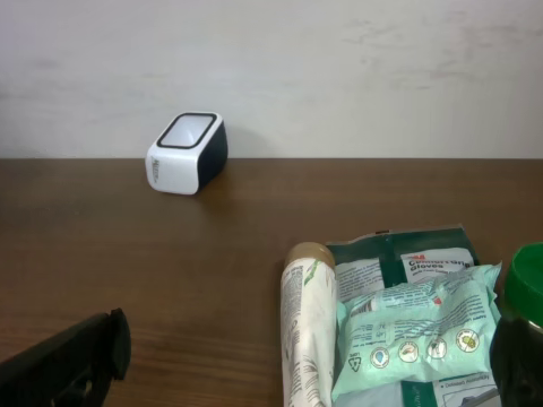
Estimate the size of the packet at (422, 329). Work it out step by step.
Actual size ≈ 10.6 cm
Edges: (339, 345), (499, 315)
Size in the image = √((499 - 339)² + (345 - 315)²) = 163 px
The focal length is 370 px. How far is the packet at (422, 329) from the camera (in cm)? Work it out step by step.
Distance = focal length × actual size / size in the image = 370 × 10.6 / 163 = 24.1 cm
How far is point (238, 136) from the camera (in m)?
0.63
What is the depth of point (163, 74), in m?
0.60
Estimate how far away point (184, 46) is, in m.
0.57
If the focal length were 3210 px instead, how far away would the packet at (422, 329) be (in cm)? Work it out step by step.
Distance = focal length × actual size / size in the image = 3210 × 10.6 / 163 = 208.7 cm
